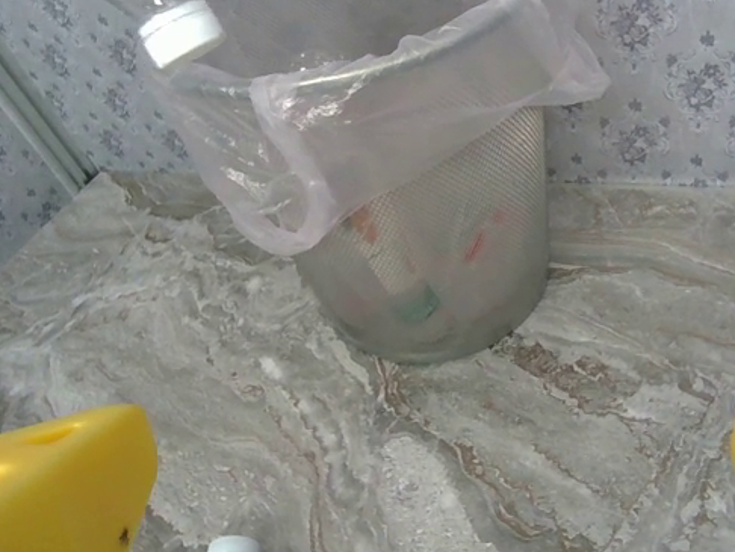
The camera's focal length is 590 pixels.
Query: Would the tool's pointing direction hit within 50 mm of the white cap at pixel (185, 31)?
A. No
B. Yes
Result: A
Query: What is the depth value of the white cap at pixel (185, 31)?
A. 249 mm
B. 140 mm
Result: A
